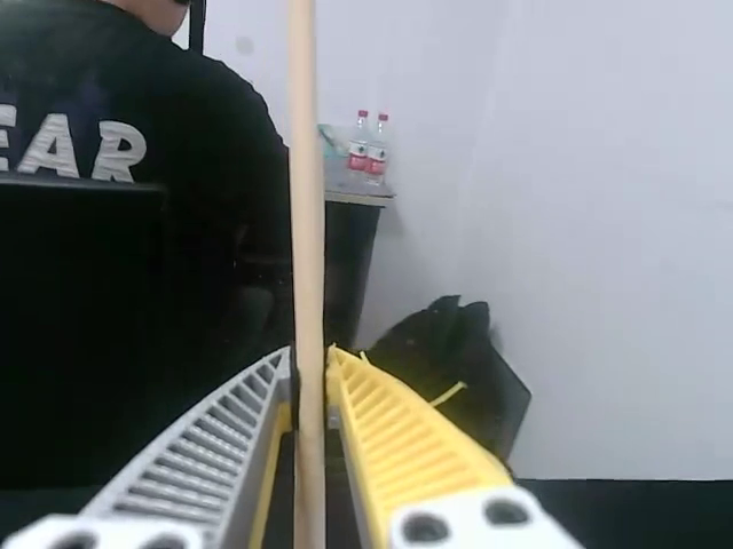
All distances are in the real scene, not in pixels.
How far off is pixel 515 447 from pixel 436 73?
0.68 meters

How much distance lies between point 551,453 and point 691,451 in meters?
0.22

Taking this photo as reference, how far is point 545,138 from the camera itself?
79.6 centimetres

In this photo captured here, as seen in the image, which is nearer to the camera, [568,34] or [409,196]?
[568,34]

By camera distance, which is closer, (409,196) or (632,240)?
(632,240)

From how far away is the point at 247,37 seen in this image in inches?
34.23

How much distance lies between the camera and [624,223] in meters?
0.65

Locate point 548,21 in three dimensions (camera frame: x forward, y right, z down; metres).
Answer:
(0.806, 0.283, -0.390)

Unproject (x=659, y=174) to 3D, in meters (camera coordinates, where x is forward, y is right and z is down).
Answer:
(0.610, 0.345, -0.115)

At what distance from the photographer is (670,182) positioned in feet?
1.96

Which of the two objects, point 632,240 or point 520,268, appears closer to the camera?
point 632,240

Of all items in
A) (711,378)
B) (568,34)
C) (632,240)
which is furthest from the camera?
(568,34)

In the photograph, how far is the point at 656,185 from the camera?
0.61 meters

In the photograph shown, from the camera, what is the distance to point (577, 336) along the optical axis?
70.9cm

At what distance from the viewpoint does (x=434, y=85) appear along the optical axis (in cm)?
98.1

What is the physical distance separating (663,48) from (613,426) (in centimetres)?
46.1

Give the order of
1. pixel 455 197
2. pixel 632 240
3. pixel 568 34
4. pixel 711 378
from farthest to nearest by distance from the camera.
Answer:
pixel 455 197 > pixel 568 34 > pixel 632 240 > pixel 711 378

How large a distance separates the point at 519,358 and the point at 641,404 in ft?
0.75

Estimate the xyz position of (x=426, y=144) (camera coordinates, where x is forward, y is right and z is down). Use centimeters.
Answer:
(101.0, 11.9, -24.9)

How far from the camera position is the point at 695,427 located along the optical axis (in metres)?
0.55

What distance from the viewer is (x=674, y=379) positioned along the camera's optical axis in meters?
0.57

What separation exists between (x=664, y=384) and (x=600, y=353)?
0.10 m

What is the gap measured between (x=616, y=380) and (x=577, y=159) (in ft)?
1.00
